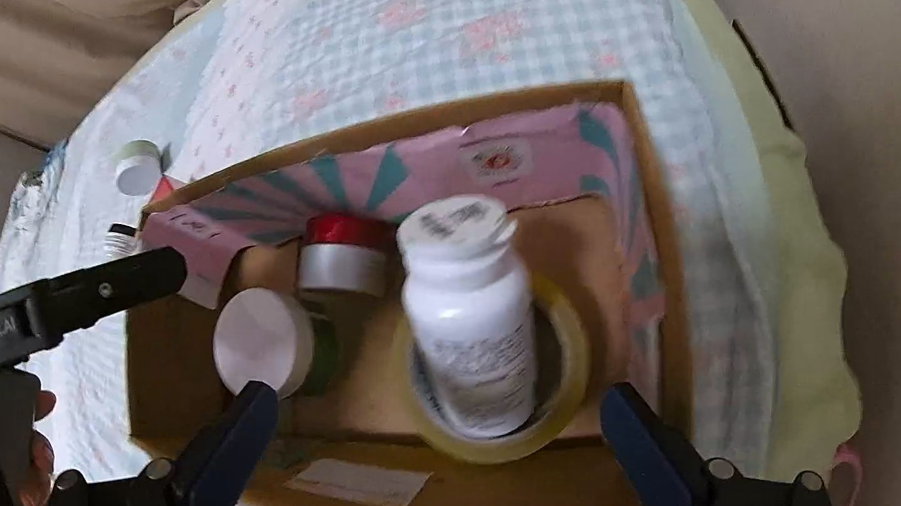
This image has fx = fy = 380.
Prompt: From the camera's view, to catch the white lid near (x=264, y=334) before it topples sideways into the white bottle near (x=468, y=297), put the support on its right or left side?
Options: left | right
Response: right

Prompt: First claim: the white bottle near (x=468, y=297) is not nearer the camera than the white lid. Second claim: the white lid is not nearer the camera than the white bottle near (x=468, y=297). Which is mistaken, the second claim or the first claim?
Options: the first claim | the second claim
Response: the first claim

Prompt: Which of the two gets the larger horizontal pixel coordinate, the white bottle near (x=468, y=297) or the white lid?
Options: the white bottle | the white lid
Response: the white bottle

